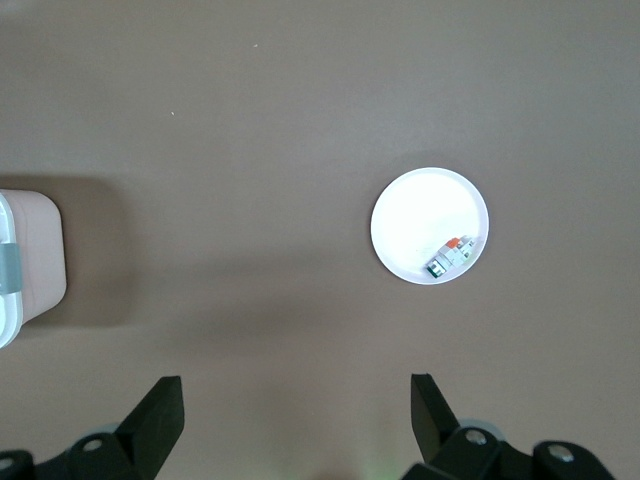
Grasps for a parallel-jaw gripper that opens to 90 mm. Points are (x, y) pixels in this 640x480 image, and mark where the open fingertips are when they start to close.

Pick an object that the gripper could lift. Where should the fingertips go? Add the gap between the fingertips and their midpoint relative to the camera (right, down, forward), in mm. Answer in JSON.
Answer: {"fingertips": [[402, 284], [411, 263]], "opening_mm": 36, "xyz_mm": [137, 53, 630]}

